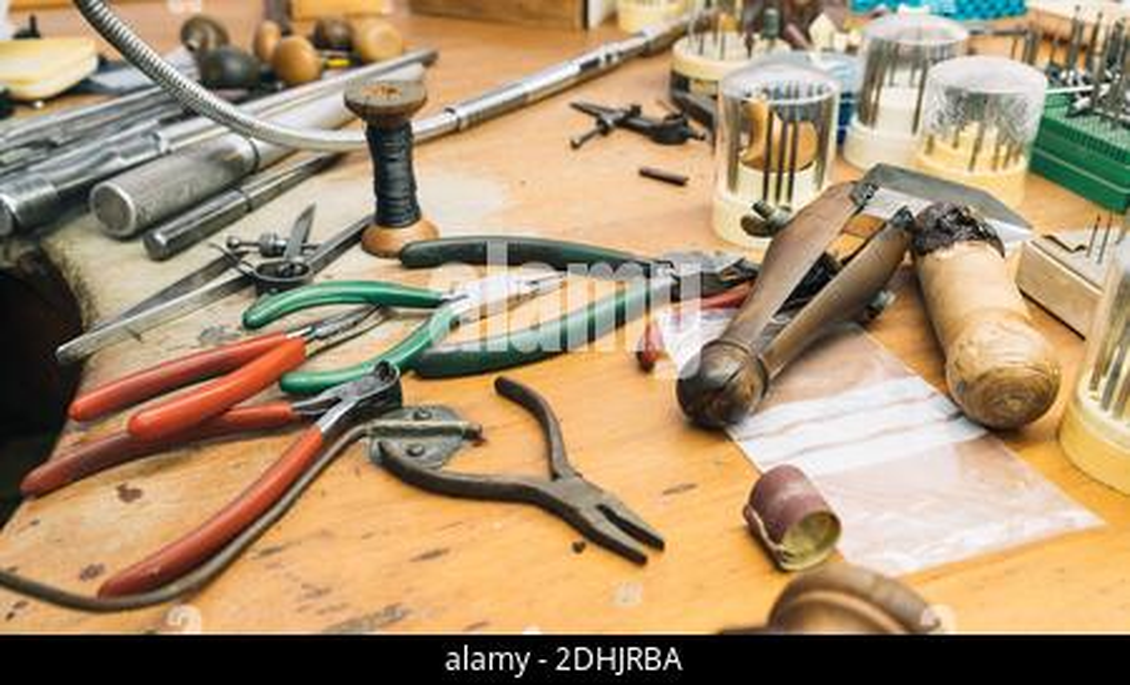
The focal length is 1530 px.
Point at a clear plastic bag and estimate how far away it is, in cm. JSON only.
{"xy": [892, 457], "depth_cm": 45.6}
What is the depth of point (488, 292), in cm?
52.8
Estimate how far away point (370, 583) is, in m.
0.416
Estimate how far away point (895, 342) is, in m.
0.514
